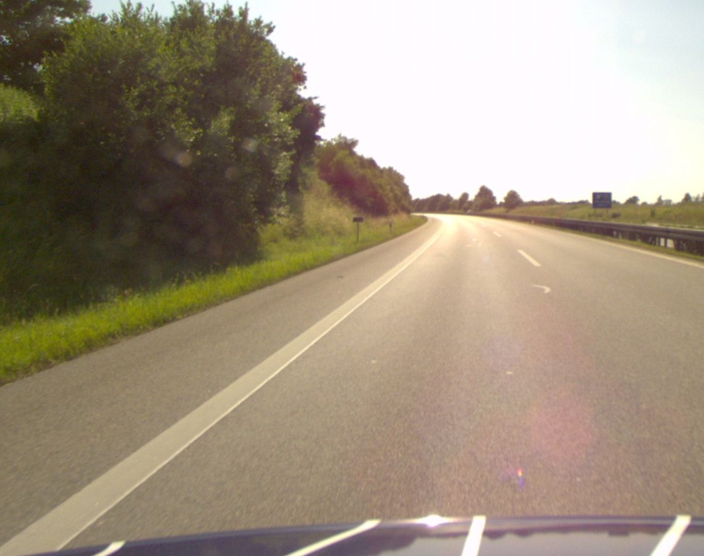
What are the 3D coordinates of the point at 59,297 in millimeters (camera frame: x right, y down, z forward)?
(-5498, 287, 13533)

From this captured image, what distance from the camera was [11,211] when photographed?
1503cm

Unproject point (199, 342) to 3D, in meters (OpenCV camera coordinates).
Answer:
(-1.87, 0.81, 8.71)

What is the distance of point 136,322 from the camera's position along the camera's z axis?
9.80 meters

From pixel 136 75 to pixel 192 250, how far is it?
5.32 meters

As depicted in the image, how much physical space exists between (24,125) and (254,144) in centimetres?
639

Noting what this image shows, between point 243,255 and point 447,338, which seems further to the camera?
point 243,255

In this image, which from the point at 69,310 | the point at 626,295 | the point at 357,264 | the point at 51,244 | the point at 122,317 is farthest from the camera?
the point at 357,264

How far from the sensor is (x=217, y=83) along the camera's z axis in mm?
20903

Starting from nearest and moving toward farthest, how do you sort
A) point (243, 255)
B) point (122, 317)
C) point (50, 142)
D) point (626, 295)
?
point (626, 295)
point (122, 317)
point (50, 142)
point (243, 255)

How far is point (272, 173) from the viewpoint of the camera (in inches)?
911

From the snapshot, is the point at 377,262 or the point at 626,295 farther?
the point at 377,262

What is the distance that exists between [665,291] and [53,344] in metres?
9.40

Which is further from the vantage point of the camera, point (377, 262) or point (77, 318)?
point (377, 262)

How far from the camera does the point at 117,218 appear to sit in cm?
1690

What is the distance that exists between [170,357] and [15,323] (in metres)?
5.09

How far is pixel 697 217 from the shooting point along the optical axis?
179ft

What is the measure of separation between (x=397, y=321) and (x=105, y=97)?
1253 centimetres

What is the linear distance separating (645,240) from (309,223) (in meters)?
18.4

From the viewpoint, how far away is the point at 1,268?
13.2 metres

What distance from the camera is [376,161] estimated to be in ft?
216

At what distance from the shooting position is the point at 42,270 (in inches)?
533

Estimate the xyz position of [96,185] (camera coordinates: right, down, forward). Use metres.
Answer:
(-6.22, -2.45, 17.02)
